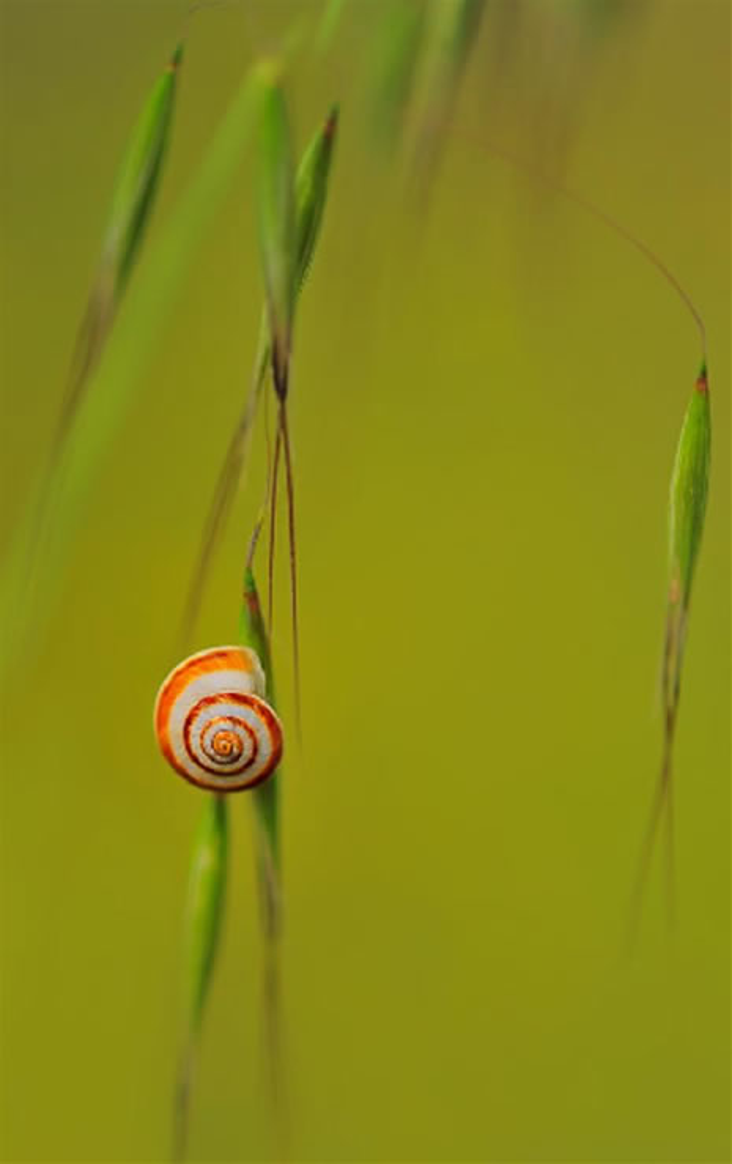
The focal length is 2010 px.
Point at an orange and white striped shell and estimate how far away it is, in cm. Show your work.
Pixel: (218, 720)
Edges: (202, 651), (235, 791)
Apparent size = sqrt((235 - 202)^2 + (791 - 651)^2) = 144 px
Physical size: about 1.3 cm
Distance = focal length * physical size / apparent size = 2010 * 1.3 / 144 = 18.1 cm
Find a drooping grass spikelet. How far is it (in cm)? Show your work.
Pixel: (112, 271)
Edges: (27, 574), (178, 44)
Apparent size = sqrt((178 - 27)^2 + (574 - 44)^2) = 551 px
Physical size: about 4.2 cm
Distance = focal length * physical size / apparent size = 2010 * 4.2 / 551 = 15.3 cm
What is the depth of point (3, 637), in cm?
15.9
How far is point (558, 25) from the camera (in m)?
0.164
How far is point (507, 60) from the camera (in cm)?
17.0
